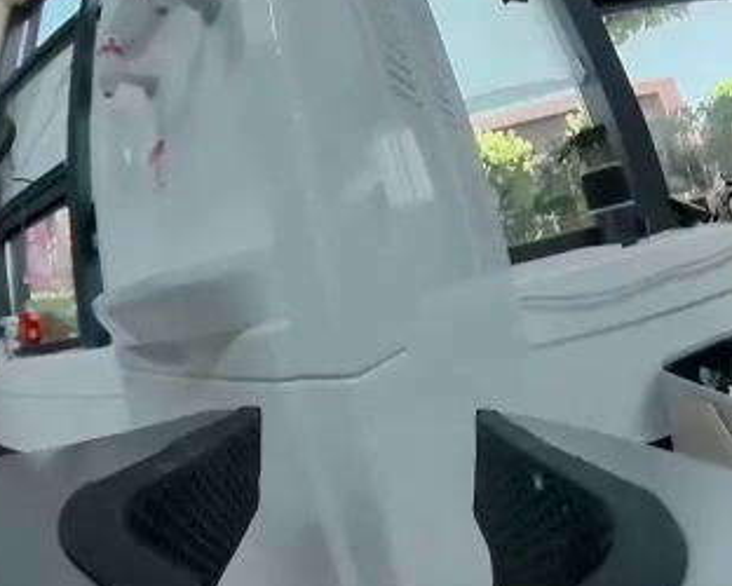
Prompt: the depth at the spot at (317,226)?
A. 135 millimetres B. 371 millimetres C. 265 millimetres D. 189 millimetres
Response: A. 135 millimetres

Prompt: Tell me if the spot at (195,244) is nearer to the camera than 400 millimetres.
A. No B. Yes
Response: B. Yes

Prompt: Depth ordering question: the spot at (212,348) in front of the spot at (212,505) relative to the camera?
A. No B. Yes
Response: A. No

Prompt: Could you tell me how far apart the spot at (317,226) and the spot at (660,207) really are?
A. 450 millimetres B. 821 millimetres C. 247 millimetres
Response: B. 821 millimetres

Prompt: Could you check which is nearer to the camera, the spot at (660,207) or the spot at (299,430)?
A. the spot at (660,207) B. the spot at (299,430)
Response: B. the spot at (299,430)

